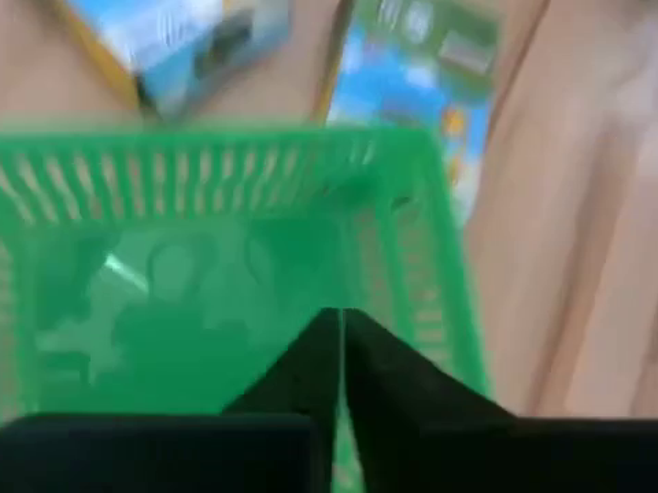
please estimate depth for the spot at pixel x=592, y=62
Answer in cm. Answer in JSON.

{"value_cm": 27.7}

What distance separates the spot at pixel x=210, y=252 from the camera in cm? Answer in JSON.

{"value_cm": 17.5}

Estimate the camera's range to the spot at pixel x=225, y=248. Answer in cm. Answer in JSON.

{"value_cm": 17.7}

